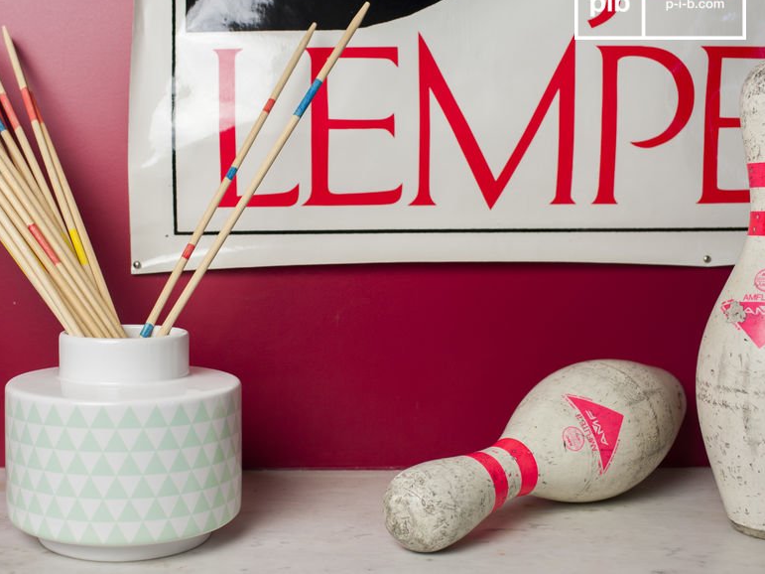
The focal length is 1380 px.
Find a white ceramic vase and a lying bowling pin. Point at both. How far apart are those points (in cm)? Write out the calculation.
White ceramic vase: pixel (122, 449), depth ≈ 105.5 cm
Lying bowling pin: pixel (545, 452), depth ≈ 114.7 cm
Offset across the image ≈ 34.0 cm
Depth offset = 114.7 - 105.5 = 9.2 cm
Straight-line distance = √(offset across the image² + depth offset²) = √(34.0² + 9.2²) = 35.2 cm
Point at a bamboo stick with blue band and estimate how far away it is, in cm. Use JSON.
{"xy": [260, 172], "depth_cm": 112.1}
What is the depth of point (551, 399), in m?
1.174
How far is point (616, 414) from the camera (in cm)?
116.4
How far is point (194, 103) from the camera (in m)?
1.282
